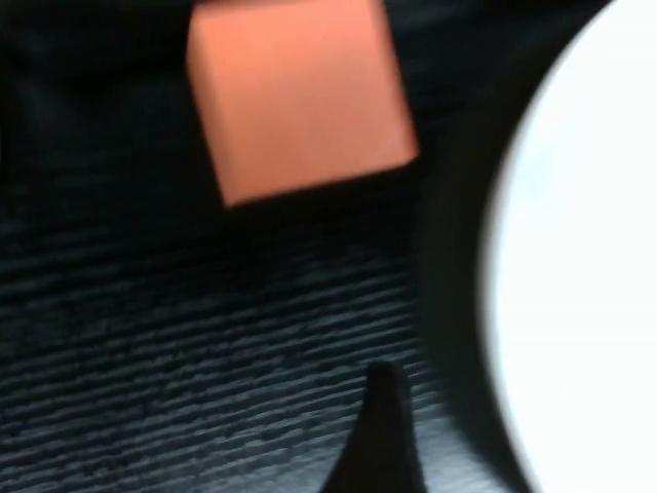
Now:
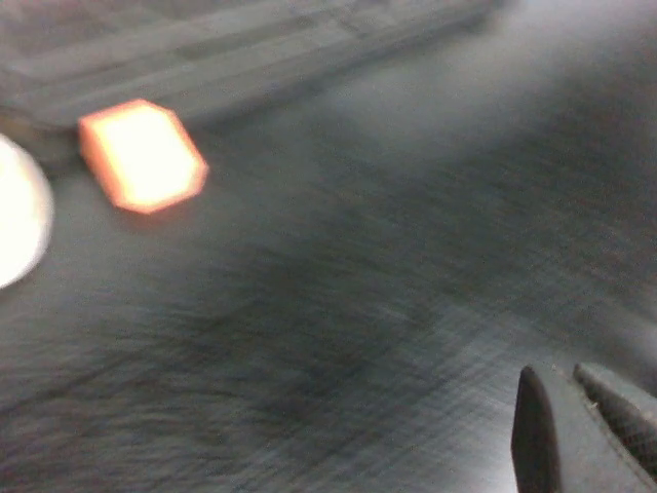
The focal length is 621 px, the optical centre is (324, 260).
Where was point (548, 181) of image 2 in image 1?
out of view
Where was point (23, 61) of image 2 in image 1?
out of view
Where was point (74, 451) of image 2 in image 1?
out of view
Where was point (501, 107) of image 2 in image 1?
out of view
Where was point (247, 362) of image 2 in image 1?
out of view
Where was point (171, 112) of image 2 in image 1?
out of view
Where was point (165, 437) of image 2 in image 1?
out of view
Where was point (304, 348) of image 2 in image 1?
out of view
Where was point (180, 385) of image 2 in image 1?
out of view
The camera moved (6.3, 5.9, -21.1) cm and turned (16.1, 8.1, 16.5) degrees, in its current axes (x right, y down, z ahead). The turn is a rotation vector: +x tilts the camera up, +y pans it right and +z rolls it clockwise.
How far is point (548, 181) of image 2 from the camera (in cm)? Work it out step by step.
In image 1: out of view, so can't triangulate
Depth by eye ≈ 48.6 cm
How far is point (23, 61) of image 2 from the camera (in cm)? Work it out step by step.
In image 1: out of view, so can't triangulate
Depth by eye ≈ 34.2 cm
